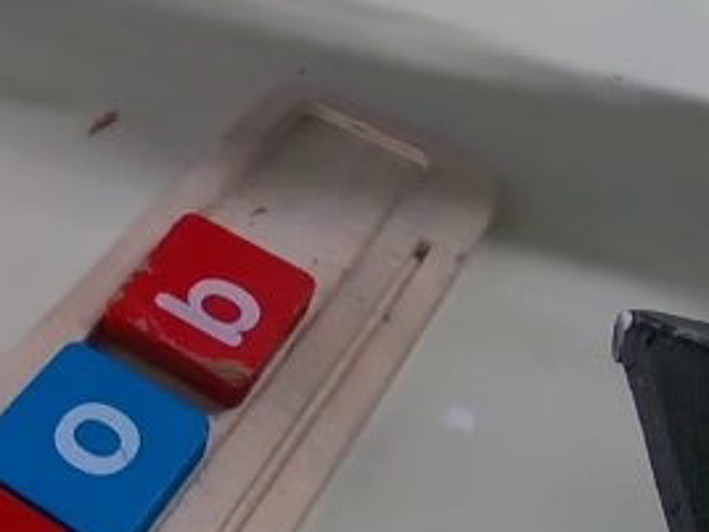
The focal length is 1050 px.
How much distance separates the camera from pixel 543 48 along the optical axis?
29.4cm

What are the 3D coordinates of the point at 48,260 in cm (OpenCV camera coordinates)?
(-6.3, -0.1, 20.9)

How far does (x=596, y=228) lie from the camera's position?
249mm

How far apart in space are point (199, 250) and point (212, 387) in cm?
3.1

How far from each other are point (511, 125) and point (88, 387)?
0.445 ft

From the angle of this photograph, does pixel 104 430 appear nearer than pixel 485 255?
Yes

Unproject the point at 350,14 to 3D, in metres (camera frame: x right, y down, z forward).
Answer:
(-0.002, -0.068, 0.288)

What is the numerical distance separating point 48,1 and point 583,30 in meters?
0.147

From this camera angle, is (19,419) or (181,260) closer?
(19,419)

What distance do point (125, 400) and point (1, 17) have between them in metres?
0.128

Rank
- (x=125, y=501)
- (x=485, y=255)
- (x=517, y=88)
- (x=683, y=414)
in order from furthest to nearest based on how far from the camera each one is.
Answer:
1. (x=517, y=88)
2. (x=485, y=255)
3. (x=125, y=501)
4. (x=683, y=414)

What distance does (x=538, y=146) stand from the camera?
0.265m

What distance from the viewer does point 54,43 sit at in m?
0.254

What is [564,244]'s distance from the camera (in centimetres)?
24.3

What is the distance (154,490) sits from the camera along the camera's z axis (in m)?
0.169

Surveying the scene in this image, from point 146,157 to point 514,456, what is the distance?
0.340 feet

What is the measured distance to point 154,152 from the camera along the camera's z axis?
237mm

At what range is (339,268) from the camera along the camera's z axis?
0.222 metres

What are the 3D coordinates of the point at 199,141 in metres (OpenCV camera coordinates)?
(-0.036, -0.029, 0.242)

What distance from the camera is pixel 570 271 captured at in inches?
9.36

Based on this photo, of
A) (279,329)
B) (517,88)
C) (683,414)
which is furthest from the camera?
(517,88)

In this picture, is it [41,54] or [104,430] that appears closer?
[104,430]
